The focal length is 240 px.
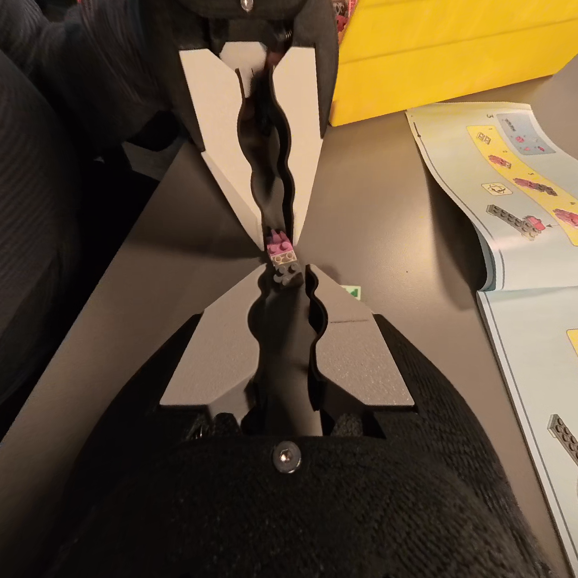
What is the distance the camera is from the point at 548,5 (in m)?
0.173

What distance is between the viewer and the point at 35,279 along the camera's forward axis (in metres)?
0.184

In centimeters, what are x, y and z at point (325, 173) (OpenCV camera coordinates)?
(2.9, -9.1, 19.2)

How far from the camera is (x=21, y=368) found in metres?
0.213

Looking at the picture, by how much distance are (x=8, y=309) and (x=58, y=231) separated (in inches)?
2.59

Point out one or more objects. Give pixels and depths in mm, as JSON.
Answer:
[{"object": "open instruction booklet", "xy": [516, 194], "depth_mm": 177}, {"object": "yellow box", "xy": [453, 53], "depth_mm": 181}]

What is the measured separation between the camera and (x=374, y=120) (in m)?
0.216

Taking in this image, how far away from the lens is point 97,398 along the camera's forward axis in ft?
0.424

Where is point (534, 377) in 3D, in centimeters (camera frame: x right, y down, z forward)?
(15.0, 5.4, 14.8)

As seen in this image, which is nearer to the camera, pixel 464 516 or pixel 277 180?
pixel 464 516

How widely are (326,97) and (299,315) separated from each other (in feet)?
0.407

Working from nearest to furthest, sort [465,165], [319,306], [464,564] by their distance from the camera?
1. [464,564]
2. [319,306]
3. [465,165]

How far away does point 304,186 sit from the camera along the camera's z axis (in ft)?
0.480

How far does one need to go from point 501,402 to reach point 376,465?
0.478 ft

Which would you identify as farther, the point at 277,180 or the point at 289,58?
the point at 277,180

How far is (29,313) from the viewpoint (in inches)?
7.80

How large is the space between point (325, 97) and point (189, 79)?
7.0 cm

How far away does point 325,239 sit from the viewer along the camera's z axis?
172mm
